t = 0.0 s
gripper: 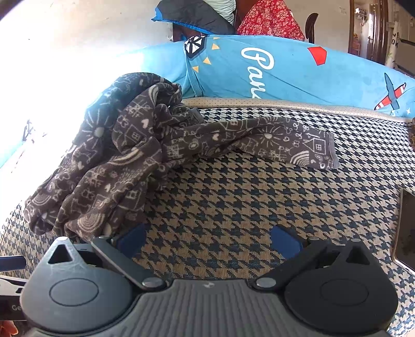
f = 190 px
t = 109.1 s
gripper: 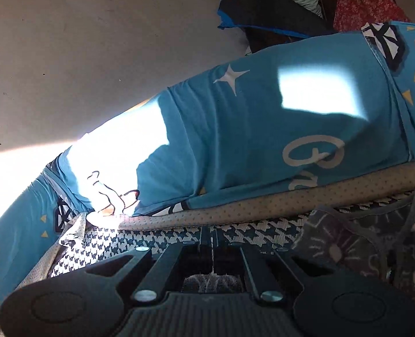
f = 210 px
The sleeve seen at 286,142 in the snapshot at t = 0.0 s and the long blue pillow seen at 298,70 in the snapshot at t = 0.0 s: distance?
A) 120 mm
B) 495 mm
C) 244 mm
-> C) 244 mm
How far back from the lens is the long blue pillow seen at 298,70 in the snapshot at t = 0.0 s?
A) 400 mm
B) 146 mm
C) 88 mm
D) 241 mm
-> A) 400 mm
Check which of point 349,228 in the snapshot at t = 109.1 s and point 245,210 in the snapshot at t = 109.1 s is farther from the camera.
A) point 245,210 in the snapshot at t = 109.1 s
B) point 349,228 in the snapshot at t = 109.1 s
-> A) point 245,210 in the snapshot at t = 109.1 s
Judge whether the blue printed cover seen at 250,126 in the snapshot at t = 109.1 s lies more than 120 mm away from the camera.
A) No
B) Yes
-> B) Yes
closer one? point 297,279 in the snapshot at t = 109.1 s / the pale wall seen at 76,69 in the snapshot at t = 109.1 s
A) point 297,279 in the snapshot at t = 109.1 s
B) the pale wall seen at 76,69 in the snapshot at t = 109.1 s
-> A) point 297,279 in the snapshot at t = 109.1 s
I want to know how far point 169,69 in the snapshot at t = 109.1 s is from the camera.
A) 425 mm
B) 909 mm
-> B) 909 mm
